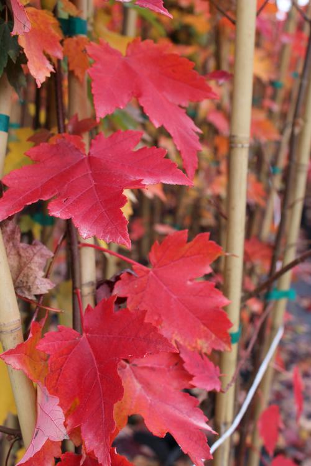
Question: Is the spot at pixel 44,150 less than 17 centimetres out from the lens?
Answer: No.

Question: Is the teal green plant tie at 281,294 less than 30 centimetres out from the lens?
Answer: No.

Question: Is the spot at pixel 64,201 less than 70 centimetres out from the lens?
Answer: Yes.

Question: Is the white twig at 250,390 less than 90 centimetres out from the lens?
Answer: Yes.

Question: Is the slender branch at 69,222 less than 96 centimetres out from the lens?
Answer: Yes.

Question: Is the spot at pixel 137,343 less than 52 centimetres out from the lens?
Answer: Yes.

